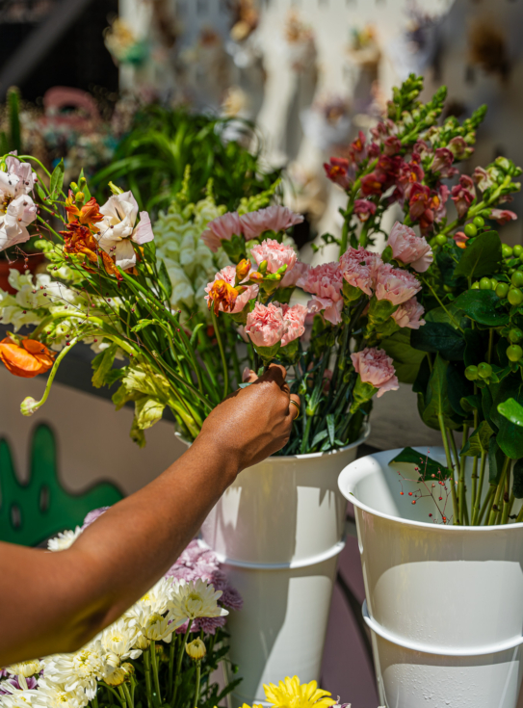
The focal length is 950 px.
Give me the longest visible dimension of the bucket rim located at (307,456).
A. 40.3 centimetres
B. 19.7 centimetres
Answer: B. 19.7 centimetres
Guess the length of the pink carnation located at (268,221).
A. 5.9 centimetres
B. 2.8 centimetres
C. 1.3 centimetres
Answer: A. 5.9 centimetres
